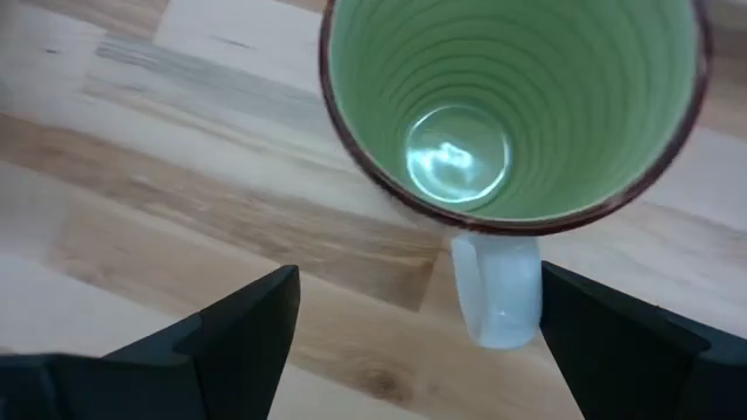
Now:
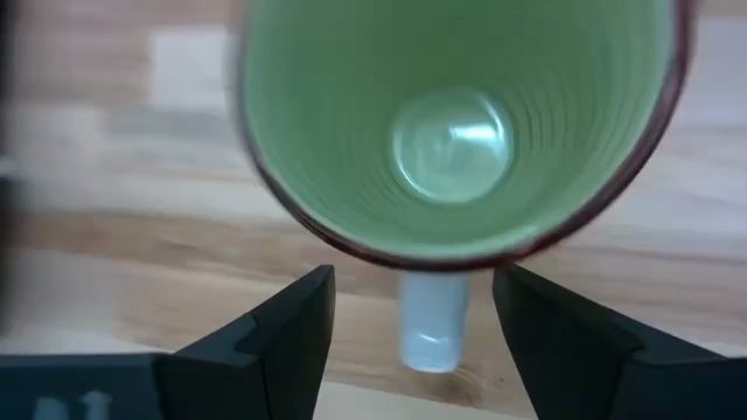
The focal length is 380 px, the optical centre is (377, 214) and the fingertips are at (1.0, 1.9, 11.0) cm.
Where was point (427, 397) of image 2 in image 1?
[361, 389]
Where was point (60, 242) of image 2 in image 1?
[12, 152]
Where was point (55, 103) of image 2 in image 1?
[53, 10]
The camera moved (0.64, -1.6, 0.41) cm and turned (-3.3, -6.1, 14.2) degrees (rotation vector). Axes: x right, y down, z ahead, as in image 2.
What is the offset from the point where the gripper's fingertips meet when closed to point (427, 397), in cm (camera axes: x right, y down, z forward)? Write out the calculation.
Match in image 1: (361, 389)
Lens distortion: small
Without the rotation = (361, 389) rotated by (3.3, 6.1, -14.2) degrees = (441, 358)
Disparity in y = 358 - 397 = -39 px
Pixels from centre = 358 - 214 = 144 px
Depth = (focal length * move down - pixels from centre * move ahead) / disparity = (380 * (-1.6) - 144 * 0.41) / (-39) = (-608 - 59.04) / (-39) = -667.04 / (-39) = 17.1 cm
Right of the camera = (x - centre x) * depth / focal length = (427 - 377) * 17.1 / 380 = 2.3 cm
Down from the camera = (y - centre y) * depth / focal length = (397 - 214) * 17.1 / 380 = 8.2 cm
Offset = (right, down, depth) - fingertips = (2.3, 8.2, 17.1) - (1.0, 1.9, 11.0) = (1.3, 6.3, 6.1) cm
Would closing now pinch that exact spot? no
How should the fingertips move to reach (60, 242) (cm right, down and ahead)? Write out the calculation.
Match in image 1: (12, 152)
Lens distortion: small
Without the rotation = (12, 152) rotated by (3.3, 6.1, -14.2) degrees = (75, 215)
Disparity in y = 215 - 242 = -27 px
Pixels from centre = 215 - 214 = 1 px
Depth = (focal length * move down - pixels from centre * move ahead) / disparity = (380 * (-1.6) - 1 * 0.41) / (-27) = (-608 - 0.41) / (-27) = -608.41 / (-27) = 22.5 cm
Right of the camera ≈ -19.1 cm
Down from the camera ≈ 1.7 cm
Offset = (right, down, depth) - fingertips = (-19.1, 1.7, 22.5) - (1.0, 1.9, 11.0) = (-20.1, -0.2, 11.5) cm
Would closing now pinch that exact spot? no
